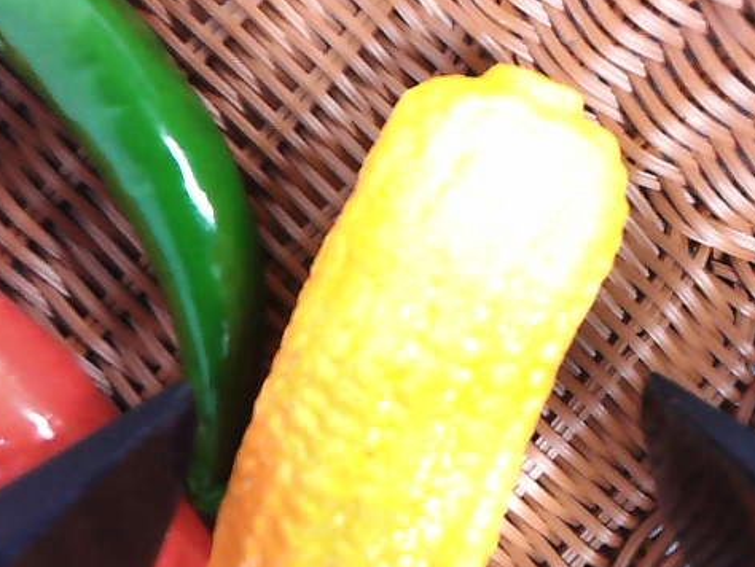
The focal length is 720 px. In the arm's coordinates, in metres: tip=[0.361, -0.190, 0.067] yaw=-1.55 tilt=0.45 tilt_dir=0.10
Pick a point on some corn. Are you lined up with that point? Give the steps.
Corn: at (426, 367)
Spot straight below the gripper: (427, 397)
Offset right in the image ≈ 0.000 m
Offset up in the image ≈ 0.007 m
Image right, in the arm's axes = (cos(yaw), sin(yaw)) = (cos(-1.55), sin(-1.55)) = (0.021, -1.000)
Image up, in the arm's axes = (-sin(yaw), cos(yaw)) = (1.000, 0.021)
Move = offset right × image right + offset up × image up = 0.000 × (0.021, -1.000) + 0.007 × (1.000, 0.021) = (0.007, 0.000) m
Goal = tip + move = (0.361, -0.190) + (0.007, 0.000) = (0.368, -0.190) m
Length of the move = √(0.007² + 0.000²) = 0.007 m
Lined up (within 0.02 m)? 0.007 < 0.02, so yes
